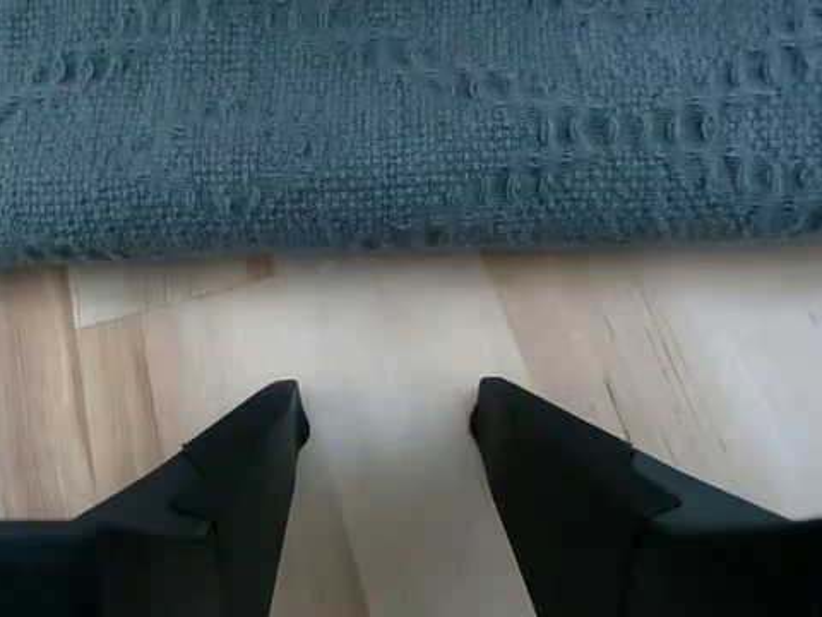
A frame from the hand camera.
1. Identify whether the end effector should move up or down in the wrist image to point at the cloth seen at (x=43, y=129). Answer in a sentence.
Per the wrist feed, pointing the jaws at the cloth needs a move up.
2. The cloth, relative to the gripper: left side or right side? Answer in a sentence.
With the gripper as reference, the cloth sits to the left.
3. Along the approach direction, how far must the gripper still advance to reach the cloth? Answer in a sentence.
The cloth lies ahead of the gripper tips, along the gripper axis, by 36 mm.
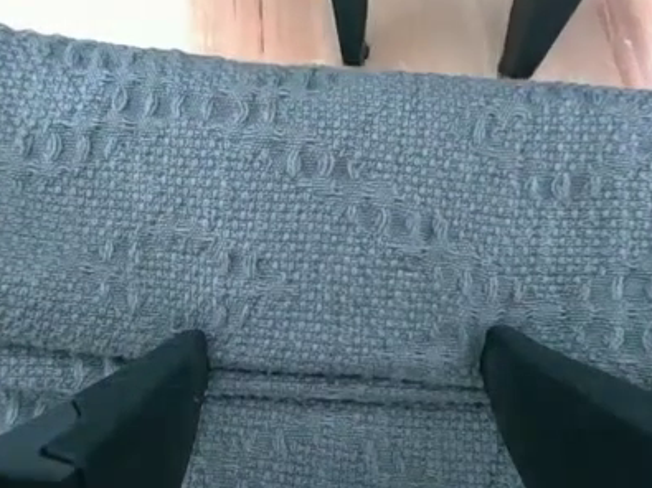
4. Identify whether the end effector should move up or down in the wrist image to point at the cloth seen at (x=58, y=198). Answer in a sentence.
Per the wrist feed, pointing the jaws at the cloth needs a move up.
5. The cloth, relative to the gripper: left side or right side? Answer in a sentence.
With the gripper as reference, the cloth sits to the left.
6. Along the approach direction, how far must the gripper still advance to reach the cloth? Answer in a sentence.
The cloth lies ahead of the gripper tips, along the gripper axis, by 24 mm.
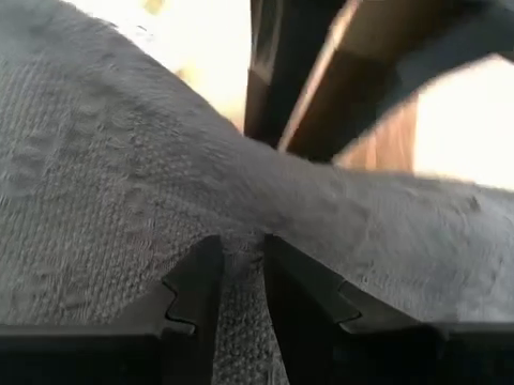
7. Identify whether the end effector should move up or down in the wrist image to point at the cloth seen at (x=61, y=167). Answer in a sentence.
Per the wrist feed, pointing the jaws at the cloth needs a move up.
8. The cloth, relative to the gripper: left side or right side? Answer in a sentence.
With the gripper as reference, the cloth sits to the left.
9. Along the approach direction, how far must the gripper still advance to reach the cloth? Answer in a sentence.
The cloth lies ahead of the gripper tips, along the gripper axis, by 12 mm.
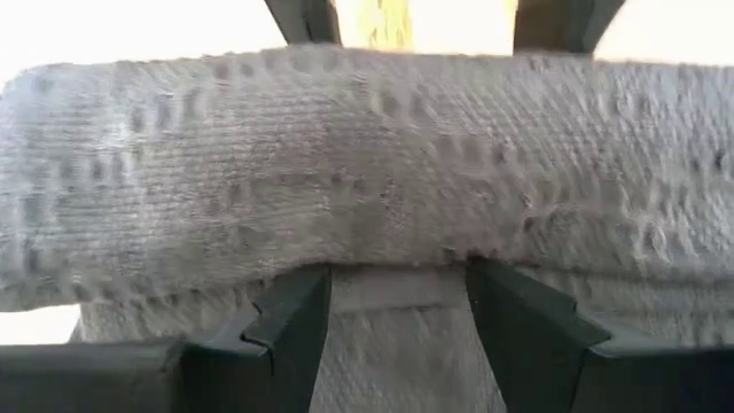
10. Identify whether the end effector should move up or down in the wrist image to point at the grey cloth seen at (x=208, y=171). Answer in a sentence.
Per the wrist feed, pointing the jaws at the grey cloth needs a move up.
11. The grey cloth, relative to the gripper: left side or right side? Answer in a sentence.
With the gripper as reference, the grey cloth sits to the left.
